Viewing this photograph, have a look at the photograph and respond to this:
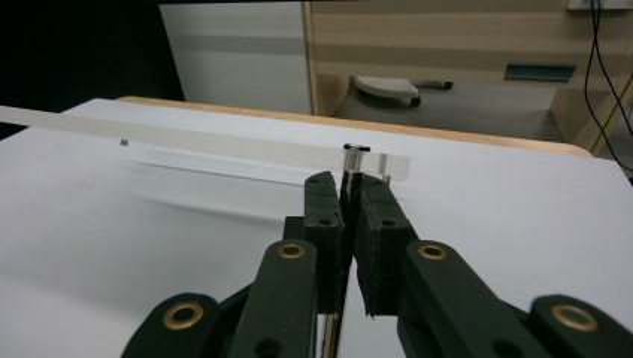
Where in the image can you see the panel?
(223, 149)

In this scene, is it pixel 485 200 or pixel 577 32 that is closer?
pixel 485 200

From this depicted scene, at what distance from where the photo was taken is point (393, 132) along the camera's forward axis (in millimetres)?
467

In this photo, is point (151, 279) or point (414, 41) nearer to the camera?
point (151, 279)

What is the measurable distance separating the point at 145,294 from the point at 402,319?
0.238 m

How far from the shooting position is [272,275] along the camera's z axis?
2.39 inches

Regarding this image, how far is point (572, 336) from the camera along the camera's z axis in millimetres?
49

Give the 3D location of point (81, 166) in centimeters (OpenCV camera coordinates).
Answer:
(-30.0, -1.6, 41.1)

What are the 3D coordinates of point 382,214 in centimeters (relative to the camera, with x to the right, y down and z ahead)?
(1.6, 0.9, 7.9)

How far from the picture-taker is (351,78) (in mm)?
2036

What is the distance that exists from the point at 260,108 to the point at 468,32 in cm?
95.0

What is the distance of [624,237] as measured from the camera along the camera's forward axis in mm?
259

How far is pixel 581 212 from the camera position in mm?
285

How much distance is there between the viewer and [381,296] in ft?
0.246

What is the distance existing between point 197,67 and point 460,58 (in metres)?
1.171

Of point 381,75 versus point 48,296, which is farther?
point 381,75

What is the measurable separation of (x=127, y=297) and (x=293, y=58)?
1.326 metres

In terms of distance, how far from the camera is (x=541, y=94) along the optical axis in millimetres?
1800
